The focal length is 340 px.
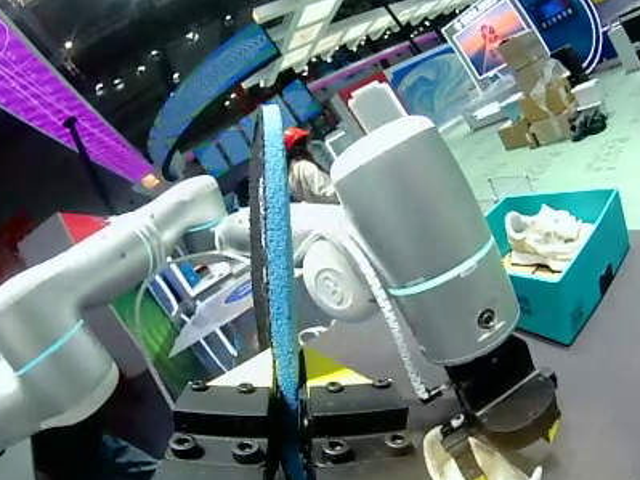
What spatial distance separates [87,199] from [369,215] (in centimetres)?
808.6

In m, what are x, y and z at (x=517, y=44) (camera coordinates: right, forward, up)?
(2.443, 3.089, 2.288)

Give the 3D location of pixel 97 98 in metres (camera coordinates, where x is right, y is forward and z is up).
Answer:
(-5.467, 6.573, 3.492)

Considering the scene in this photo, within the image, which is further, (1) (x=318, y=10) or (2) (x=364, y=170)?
(1) (x=318, y=10)

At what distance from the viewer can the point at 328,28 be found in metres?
7.801

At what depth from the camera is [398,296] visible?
0.250 metres

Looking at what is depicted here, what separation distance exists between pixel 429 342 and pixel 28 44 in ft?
22.721

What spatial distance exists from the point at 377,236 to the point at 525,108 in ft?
14.996

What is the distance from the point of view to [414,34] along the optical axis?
25.623 ft

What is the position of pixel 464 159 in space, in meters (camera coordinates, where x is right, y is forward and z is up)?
(2.532, 5.432, 1.360)

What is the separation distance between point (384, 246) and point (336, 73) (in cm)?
907.0

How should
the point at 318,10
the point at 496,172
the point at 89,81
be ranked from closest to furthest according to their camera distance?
the point at 496,172 → the point at 89,81 → the point at 318,10

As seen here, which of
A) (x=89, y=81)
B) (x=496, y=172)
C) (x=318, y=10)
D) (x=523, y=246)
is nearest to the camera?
(x=523, y=246)

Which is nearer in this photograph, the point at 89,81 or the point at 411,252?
the point at 411,252

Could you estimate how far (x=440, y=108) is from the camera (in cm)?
774.7

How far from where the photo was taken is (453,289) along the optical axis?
0.225 m

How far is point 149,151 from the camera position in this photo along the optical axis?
749.5cm

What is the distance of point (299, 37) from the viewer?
786.1cm

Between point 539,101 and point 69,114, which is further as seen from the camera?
point 69,114

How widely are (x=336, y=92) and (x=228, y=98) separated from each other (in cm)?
277.8

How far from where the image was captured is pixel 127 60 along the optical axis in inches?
242.14

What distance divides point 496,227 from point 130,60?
8344mm

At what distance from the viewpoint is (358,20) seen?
25.326ft
